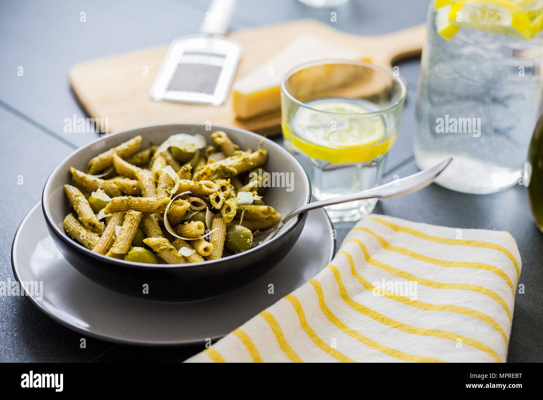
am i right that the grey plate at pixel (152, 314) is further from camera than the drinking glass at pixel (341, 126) No.
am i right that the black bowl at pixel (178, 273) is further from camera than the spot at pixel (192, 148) No.
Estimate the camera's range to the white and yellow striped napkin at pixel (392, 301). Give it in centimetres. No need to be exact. Around 51 centimetres.
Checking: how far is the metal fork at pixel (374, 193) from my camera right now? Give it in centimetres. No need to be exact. Around 55 centimetres.
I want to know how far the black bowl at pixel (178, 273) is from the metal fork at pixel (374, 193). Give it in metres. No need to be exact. Around 0.15 metres.
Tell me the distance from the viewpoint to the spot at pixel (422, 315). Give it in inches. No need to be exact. Around 20 inches.
